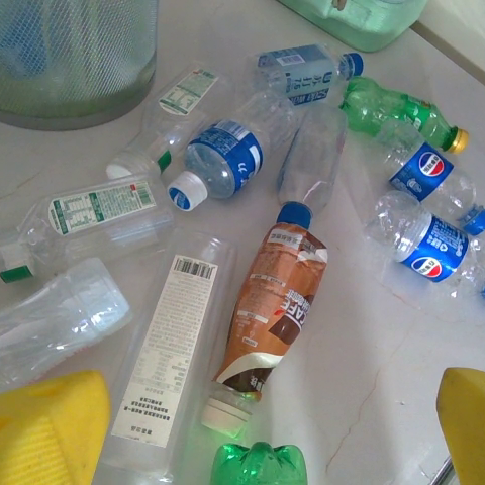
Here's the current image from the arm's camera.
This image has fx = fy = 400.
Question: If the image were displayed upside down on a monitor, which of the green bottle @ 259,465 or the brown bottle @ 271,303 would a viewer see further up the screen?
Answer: The green bottle

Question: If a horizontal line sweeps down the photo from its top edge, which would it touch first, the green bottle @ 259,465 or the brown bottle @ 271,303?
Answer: The brown bottle

